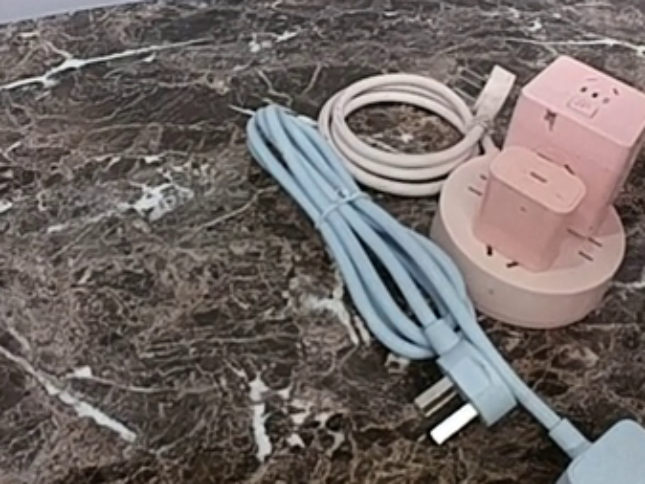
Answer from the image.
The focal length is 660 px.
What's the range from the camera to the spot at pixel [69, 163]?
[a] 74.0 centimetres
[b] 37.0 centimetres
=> [b]
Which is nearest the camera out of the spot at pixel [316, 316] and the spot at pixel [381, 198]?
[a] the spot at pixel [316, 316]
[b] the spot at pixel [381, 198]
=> [a]
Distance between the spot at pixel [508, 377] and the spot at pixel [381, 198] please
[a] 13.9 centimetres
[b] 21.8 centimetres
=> [a]
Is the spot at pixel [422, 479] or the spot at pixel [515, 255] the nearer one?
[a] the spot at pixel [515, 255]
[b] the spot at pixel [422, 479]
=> [b]
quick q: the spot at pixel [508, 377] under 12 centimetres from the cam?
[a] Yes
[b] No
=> [b]
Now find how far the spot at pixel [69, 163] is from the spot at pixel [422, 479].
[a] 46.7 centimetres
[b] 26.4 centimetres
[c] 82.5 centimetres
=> [b]
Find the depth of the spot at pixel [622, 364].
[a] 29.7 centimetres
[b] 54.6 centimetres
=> [a]
